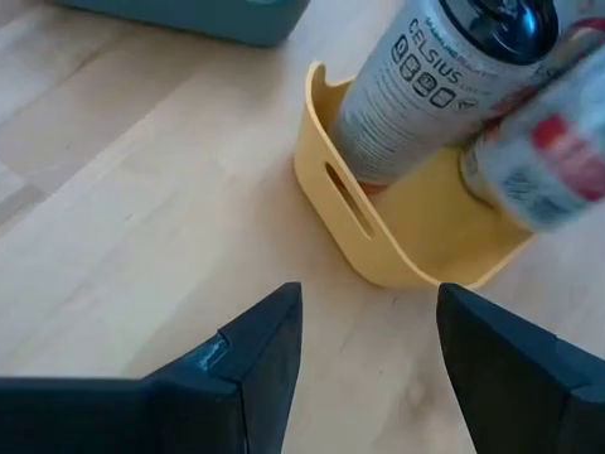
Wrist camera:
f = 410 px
| farthest of pixel (325,25) and pixel (163,240) | pixel (325,25) |
| depth reading for pixel (431,395) (cm) | 26 |
| pixel (353,168) distance from lens (cm) | 23 |
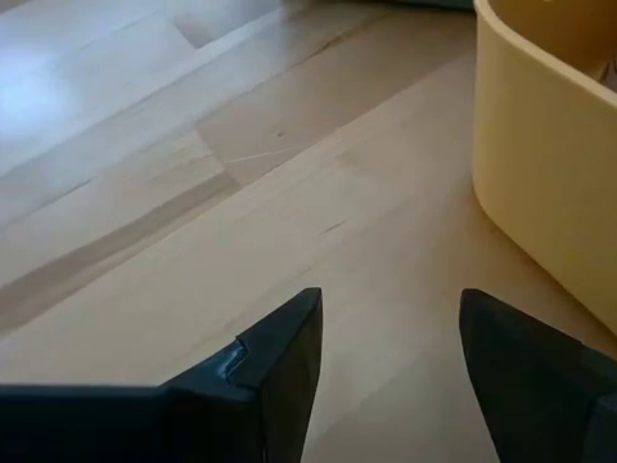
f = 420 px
| farthest of pixel (140,212) and pixel (507,152) | pixel (140,212) |
| depth reading for pixel (67,149) (cm) | 20 |
| pixel (54,76) distance from lens (cm) | 23 |
